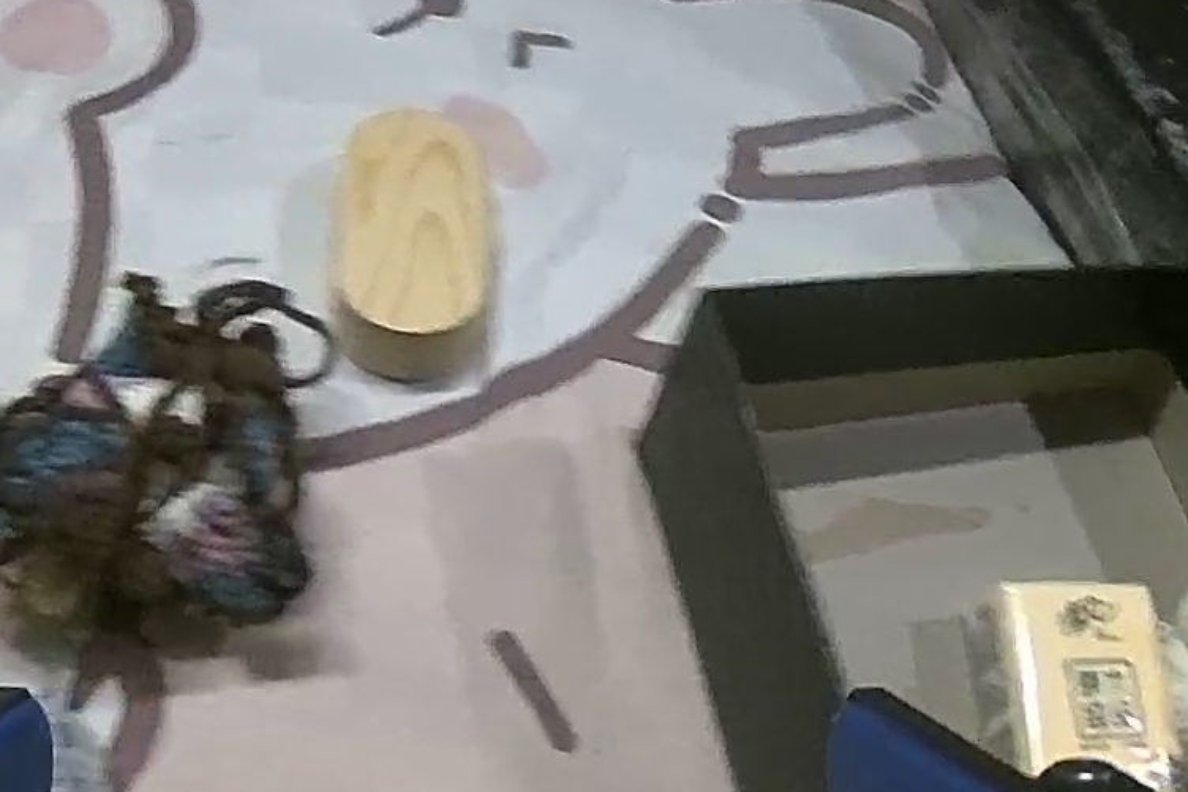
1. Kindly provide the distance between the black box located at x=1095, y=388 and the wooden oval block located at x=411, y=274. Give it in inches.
9.3
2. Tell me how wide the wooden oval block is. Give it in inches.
1.9
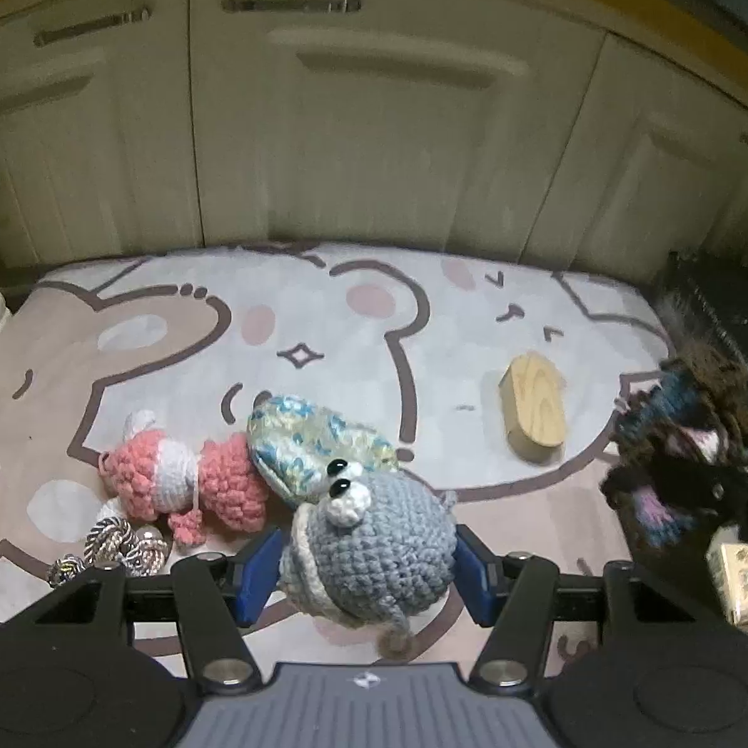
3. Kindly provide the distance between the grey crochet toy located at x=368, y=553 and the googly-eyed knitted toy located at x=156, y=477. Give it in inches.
6.9
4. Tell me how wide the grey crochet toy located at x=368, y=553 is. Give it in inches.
2.0
